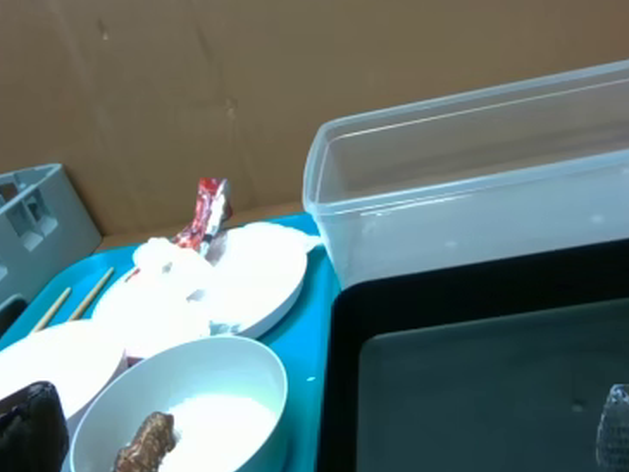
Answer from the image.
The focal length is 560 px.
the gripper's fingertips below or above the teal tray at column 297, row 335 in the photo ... below
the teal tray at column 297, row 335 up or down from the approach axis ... down
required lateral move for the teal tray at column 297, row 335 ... left
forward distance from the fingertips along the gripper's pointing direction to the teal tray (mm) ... 266
